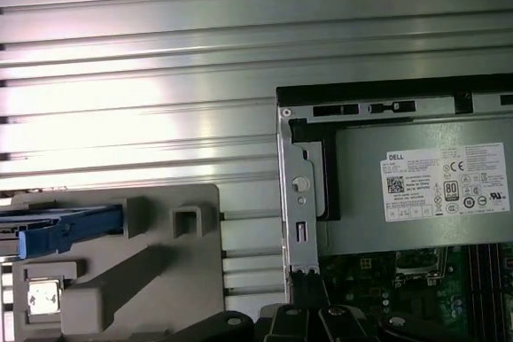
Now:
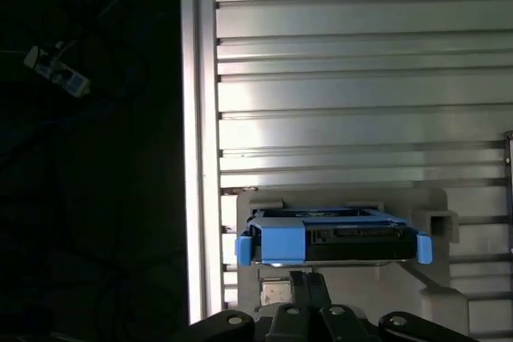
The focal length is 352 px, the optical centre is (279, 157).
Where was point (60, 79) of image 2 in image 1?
out of view
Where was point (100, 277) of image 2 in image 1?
hidden
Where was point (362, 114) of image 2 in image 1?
[136, 114]
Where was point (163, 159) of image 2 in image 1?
hidden
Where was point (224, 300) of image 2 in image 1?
[3, 302]
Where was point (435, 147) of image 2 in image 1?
[208, 143]
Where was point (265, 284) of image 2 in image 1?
[31, 284]
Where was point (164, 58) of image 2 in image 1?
hidden
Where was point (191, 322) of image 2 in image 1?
out of view
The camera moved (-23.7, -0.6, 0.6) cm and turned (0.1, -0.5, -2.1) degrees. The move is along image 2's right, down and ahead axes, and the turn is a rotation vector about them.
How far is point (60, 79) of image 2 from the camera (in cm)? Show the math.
Match in image 1: out of view, so can't triangulate
Estimated depth ≈ 119.5 cm
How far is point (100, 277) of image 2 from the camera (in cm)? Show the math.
Match in image 1: hidden, so can't triangulate
Estimated depth ≈ 118.4 cm
